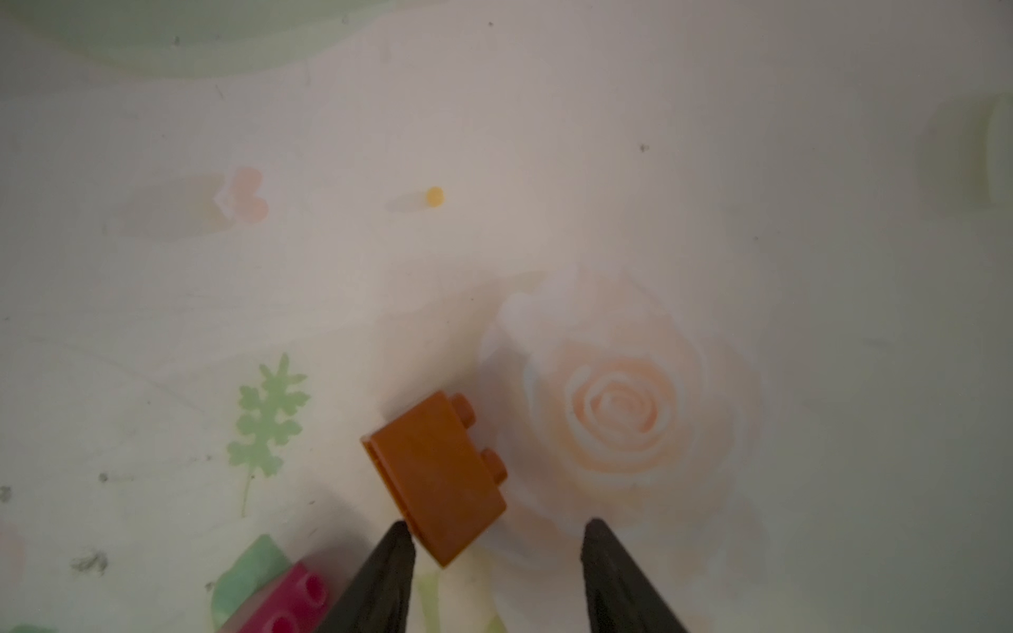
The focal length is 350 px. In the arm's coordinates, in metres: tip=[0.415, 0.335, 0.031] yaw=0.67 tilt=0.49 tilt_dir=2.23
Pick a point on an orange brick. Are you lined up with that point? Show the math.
Orange brick: pixel (438, 476)
Spot straight below the gripper: (499, 520)
Gap right in the picture: about -0.017 m
Gap up in the picture: about 0.012 m
Picture right, in the arm's axes = (cos(yaw), sin(yaw)) = (cos(0.67), sin(0.67)) = (0.784, 0.621)
Picture up, in the arm's axes = (-sin(yaw), cos(yaw)) = (-0.621, 0.784)
Move = gap right * picture right + gap up * picture up = -0.017 * (0.784, 0.621) + 0.012 * (-0.621, 0.784) = (-0.021, -0.001) m
Target = tip + move = (0.415, 0.335) + (-0.021, -0.001) = (0.394, 0.334) m
Length of the move = sqrt((-0.021)^2 + (-0.001)^2) = 0.021 m
Lined up (within 0.02 m)? 0.021 >= 0.02, so no
